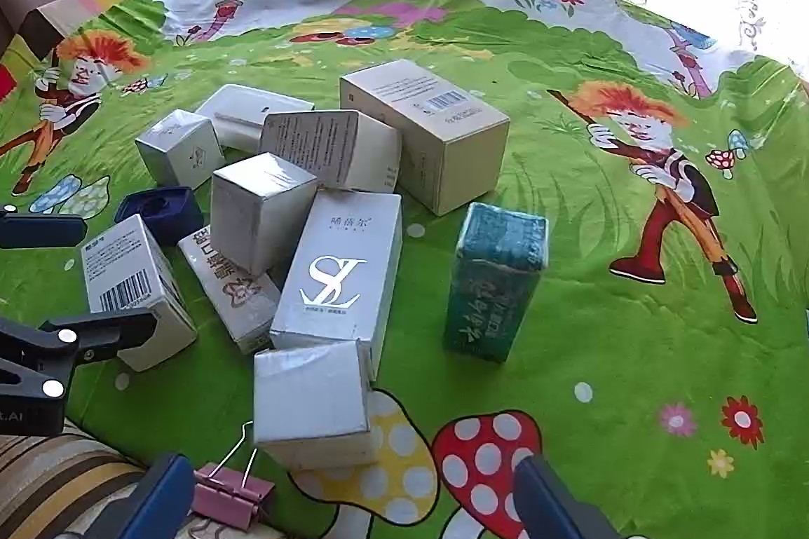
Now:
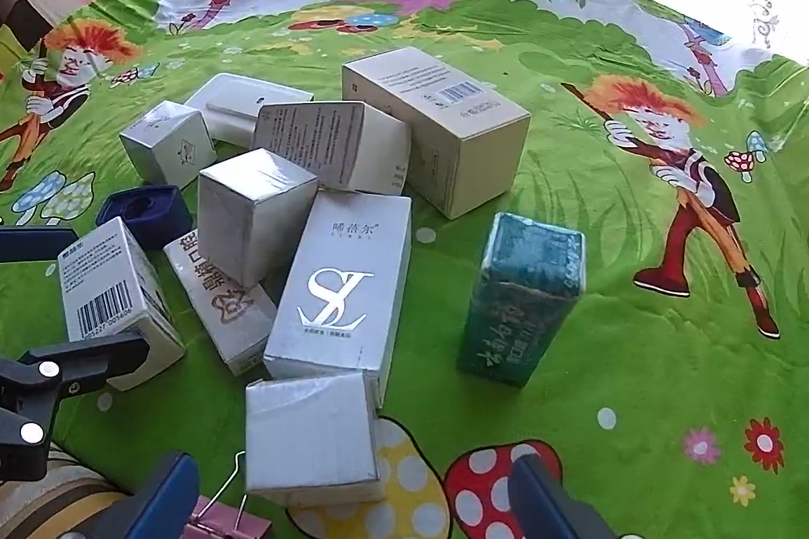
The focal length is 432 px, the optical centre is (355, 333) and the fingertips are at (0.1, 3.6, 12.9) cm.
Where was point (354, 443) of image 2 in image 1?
[348, 400]
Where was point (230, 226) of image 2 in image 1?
[240, 222]
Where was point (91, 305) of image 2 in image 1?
[113, 291]
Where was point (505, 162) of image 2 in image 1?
[488, 164]
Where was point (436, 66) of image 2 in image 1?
[425, 76]
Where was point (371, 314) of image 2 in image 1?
[365, 294]
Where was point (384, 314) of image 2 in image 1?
[376, 293]
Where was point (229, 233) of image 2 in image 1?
[239, 228]
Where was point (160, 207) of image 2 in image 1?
[174, 206]
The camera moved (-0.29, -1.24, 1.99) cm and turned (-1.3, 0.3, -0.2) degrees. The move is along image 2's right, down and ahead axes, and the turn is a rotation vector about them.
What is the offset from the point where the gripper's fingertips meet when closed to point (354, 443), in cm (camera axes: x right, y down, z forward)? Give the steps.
Same point in image 1: (348, 400)
Lens distortion: small
Without the rotation = (348, 400) rotated by (1.3, -0.3, 0.2) degrees = (346, 390)
Parallax in y = 390 - 443 = -53 px
Pixels from centre = 390 - 333 = 57 px
Depth = (focal length * move down - pixels from centre * move ahead) / parallax = (432 * (-1.24) - 57 * 1.99) / (-53) = (-535.68 - 113.43) / (-53) = -649.11 / (-53) = 12.2 cm
Right of the camera = (x - centre x) * depth / focal length = (354 - 355) * 12.2 / 432 = 0.0 cm
Down from the camera = (y - centre y) * depth / focal length = (443 - 333) * 12.2 / 432 = 3.1 cm
Offset = (right, down, depth) - fingertips = (0.0, 3.1, 12.2) - (0.1, 3.6, 12.9) = (-0.1, -0.5, -0.7) cm
If I closed now, would that point be between the fingertips? yes
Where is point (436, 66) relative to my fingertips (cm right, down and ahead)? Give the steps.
Same point in image 1: (425, 76)
Lens distortion: too large to triangulate
Estimated depth ~ 20.0 cm
Right of the camera ~ 4.4 cm
Down from the camera ~ -14.6 cm
Offset = (right, down, depth) - fingertips = (4.4, -14.6, 20.0) - (0.1, 3.6, 12.9) = (4.3, -18.2, 7.1) cm
If I closed now, would that point be between the fingertips? no
